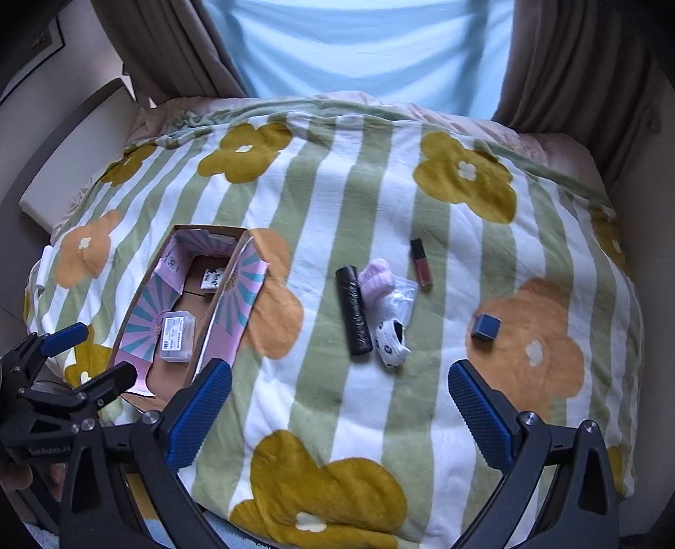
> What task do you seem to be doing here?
Sorting small items into a box
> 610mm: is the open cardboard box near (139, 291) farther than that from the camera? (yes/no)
no
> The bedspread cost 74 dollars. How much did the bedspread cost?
The bedspread cost 74 dollars.
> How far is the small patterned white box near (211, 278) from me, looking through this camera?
437mm
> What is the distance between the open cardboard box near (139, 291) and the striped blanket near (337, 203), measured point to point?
410mm
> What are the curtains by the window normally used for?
They are used to block light and give privacy.
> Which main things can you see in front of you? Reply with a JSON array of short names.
["bed", "floral striped bedspread", "open box", "clear plastic container", "black cylindrical item", "lip gloss tube", "small dark blue cube", "pink fabric item", "white item with black markings", "curtains"]
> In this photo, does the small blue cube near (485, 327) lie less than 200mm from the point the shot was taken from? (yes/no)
no
